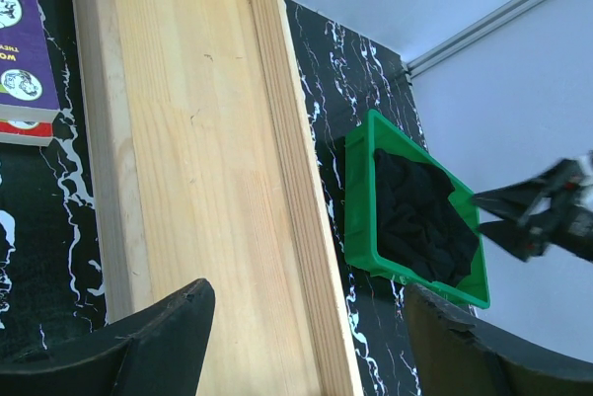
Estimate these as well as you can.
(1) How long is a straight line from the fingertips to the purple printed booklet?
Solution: About 0.267 metres from the purple printed booklet.
